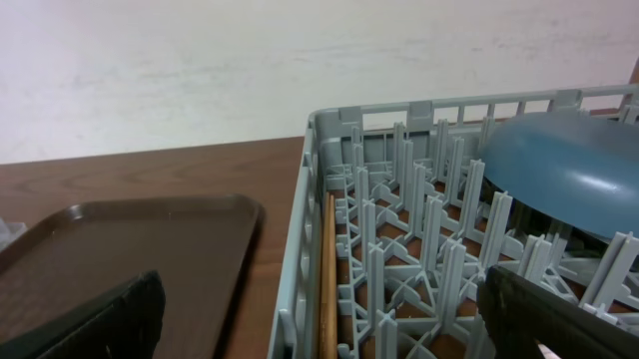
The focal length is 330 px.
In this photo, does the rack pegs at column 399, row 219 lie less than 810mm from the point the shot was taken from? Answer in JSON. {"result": true}
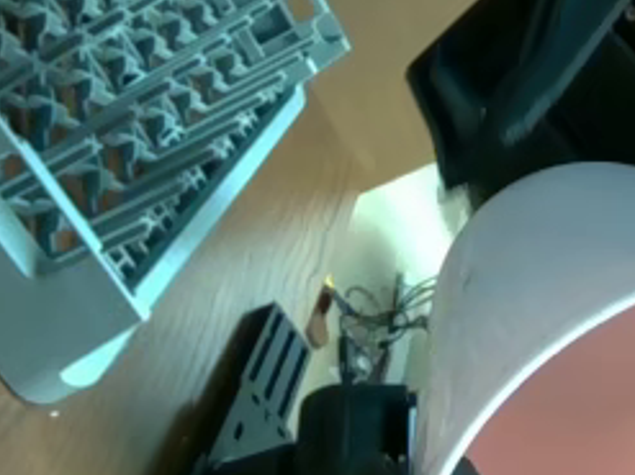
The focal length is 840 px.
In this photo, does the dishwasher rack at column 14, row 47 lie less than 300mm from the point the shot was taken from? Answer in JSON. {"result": false}
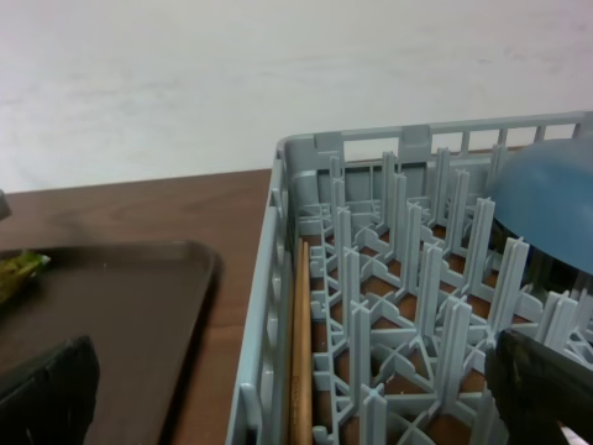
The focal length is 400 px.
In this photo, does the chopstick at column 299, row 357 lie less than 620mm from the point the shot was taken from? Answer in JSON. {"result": true}
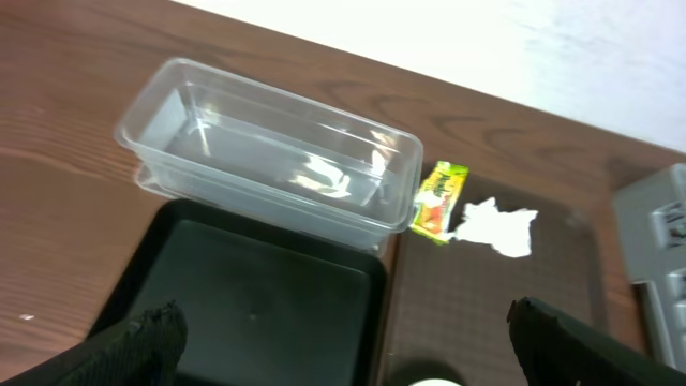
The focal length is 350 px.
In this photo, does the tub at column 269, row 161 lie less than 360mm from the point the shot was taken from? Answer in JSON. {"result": false}
